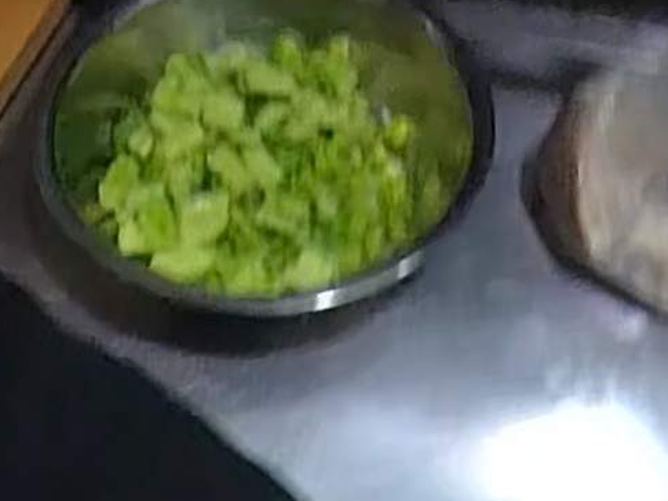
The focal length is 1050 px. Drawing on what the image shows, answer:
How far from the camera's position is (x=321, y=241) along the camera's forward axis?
1.978 ft

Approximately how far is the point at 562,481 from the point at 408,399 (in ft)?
0.284

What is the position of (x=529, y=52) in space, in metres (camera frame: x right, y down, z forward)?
(0.124, -0.127, 0.669)

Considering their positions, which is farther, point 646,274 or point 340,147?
point 340,147

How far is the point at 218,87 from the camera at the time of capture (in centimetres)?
63.0

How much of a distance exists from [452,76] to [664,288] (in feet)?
0.662

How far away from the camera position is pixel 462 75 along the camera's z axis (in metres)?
0.691

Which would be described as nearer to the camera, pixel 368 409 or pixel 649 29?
pixel 368 409

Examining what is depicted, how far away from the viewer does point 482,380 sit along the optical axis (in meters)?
0.576

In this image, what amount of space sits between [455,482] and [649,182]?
19.7 cm

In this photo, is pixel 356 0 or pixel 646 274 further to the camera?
pixel 356 0

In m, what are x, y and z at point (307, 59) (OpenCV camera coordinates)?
(-0.017, -0.123, 0.666)

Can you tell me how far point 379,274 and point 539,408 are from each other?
0.117 metres

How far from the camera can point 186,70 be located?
63.5cm

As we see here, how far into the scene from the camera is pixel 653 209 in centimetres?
59.1

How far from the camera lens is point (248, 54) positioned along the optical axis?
652 mm

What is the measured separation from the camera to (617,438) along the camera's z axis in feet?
1.869

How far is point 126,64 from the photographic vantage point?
0.680m

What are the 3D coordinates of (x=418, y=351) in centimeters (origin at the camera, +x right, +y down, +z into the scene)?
(4.5, 5.4, 58.1)

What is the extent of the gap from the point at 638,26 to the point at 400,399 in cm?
27.7

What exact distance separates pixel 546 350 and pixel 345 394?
0.111 metres
